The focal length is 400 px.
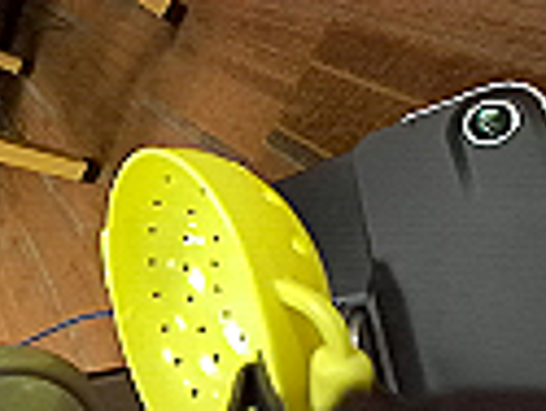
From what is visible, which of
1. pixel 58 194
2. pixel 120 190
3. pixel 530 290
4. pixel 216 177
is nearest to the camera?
pixel 216 177

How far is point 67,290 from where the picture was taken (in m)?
1.517

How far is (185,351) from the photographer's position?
195mm

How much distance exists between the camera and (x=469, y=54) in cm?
76.9

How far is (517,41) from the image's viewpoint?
725 mm

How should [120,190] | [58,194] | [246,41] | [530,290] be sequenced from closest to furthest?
[120,190], [530,290], [246,41], [58,194]

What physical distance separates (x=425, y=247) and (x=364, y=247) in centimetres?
8.0

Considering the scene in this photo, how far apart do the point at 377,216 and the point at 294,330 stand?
0.432m

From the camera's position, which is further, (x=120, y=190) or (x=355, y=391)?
(x=120, y=190)

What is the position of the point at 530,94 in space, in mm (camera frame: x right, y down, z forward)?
(281, -122, 453)

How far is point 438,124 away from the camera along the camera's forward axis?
50.2cm

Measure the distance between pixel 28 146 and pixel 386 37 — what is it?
113.2 centimetres

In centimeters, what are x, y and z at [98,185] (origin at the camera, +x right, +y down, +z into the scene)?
(-67.5, -7.6, 147.9)

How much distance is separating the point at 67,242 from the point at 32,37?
4.150 feet

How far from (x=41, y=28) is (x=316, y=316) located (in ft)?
8.021

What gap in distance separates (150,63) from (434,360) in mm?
1292

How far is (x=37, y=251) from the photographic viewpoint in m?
1.717

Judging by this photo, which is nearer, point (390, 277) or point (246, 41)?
point (390, 277)

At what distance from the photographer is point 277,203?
0.164 m

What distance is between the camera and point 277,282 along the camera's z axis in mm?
120

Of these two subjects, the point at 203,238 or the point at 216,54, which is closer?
the point at 203,238

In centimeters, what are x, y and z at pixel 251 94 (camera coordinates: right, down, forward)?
(-6.1, -30.4, 107.3)

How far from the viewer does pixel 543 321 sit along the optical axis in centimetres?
41.4
